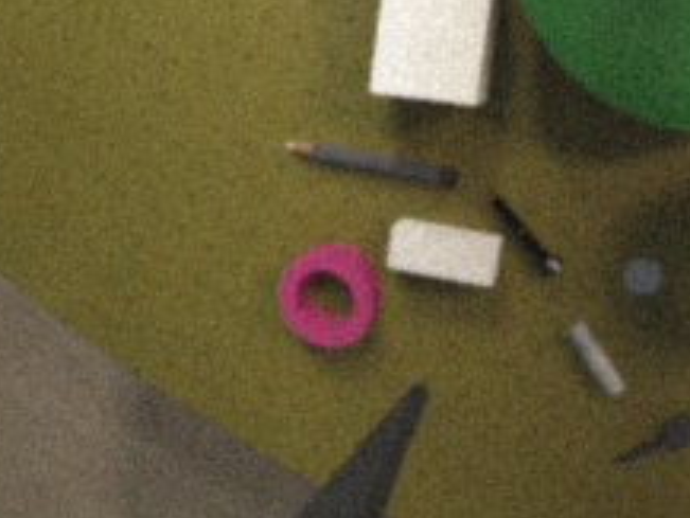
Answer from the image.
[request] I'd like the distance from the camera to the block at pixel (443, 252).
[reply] Approximately 12.6 in.
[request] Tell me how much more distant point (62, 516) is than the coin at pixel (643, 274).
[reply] Approximately 50.7 in.
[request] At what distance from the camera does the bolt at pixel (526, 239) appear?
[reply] Approximately 12.4 in.
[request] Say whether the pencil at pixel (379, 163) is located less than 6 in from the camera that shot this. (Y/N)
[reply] N.
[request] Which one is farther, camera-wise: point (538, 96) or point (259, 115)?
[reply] Point (259, 115).
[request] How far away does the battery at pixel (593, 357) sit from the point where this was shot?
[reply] Approximately 12.6 in.
